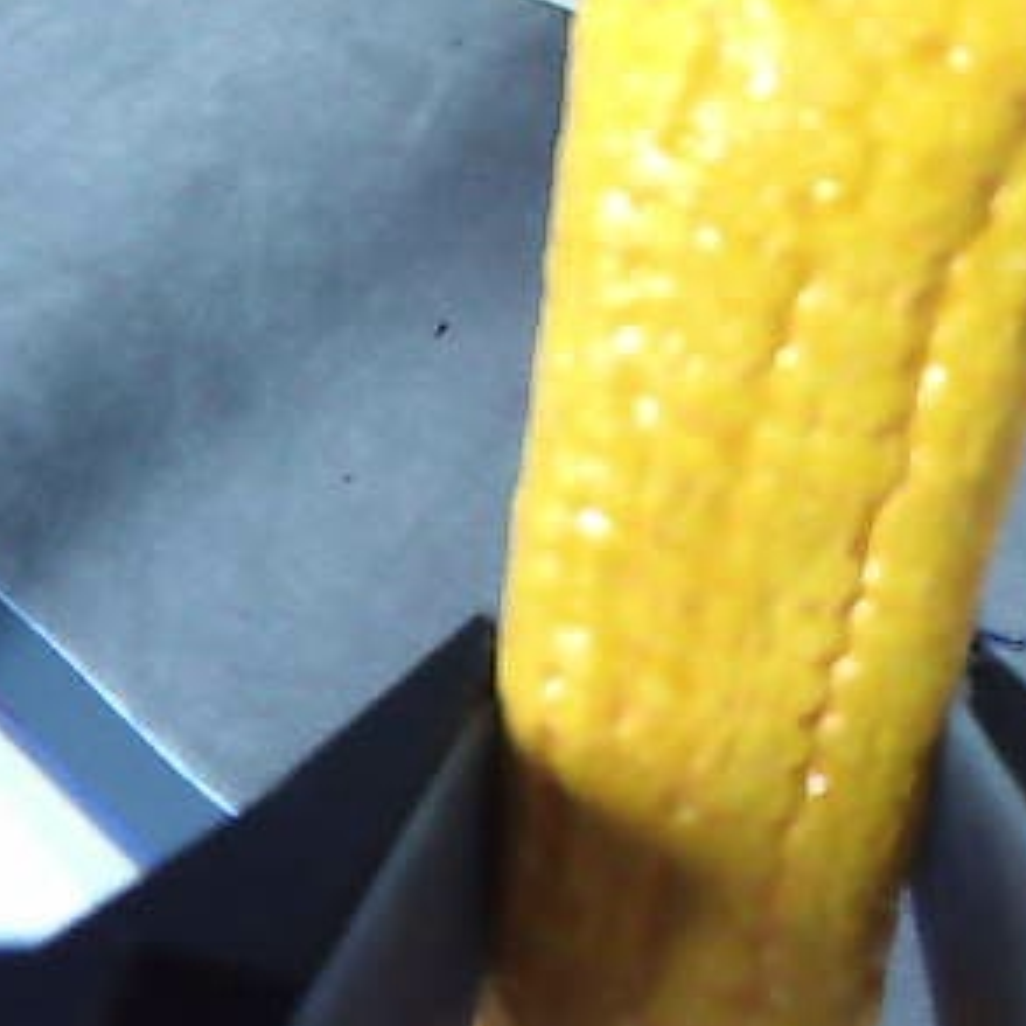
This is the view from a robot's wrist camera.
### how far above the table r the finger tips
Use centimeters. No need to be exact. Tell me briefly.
The fingertips are 28 centimeters off the table.

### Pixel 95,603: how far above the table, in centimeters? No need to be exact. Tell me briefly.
Pixel 95,603 is 0 centimeters above the table.

